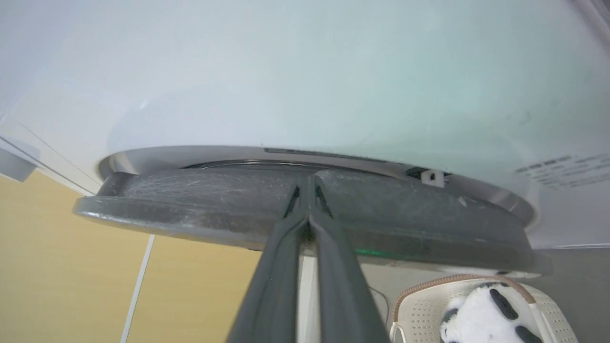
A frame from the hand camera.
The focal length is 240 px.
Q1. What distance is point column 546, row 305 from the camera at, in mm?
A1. It's 318 millimetres away.

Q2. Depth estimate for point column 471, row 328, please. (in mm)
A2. It's 415 millimetres away.

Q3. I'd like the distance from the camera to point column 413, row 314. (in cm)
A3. Approximately 52.6 centimetres.

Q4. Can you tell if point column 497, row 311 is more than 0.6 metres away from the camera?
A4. Nope

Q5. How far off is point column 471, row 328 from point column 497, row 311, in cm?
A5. About 6.7 centimetres, straight-line.

